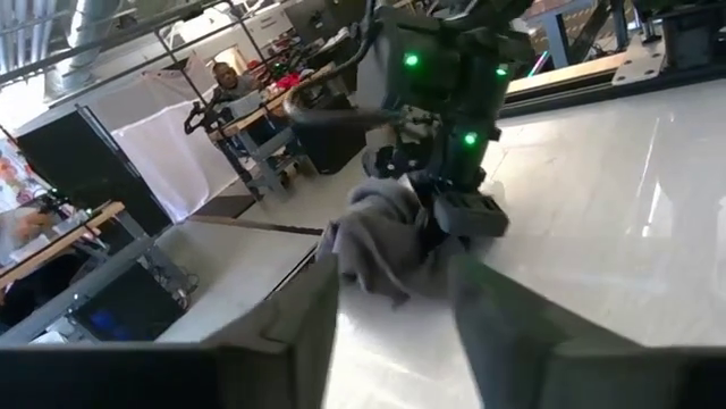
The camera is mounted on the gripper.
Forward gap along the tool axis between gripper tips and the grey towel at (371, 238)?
7.7 inches
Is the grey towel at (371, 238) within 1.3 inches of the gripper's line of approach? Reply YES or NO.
NO
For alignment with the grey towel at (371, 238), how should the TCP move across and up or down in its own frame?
left by 0.2 inches, down by 3.1 inches
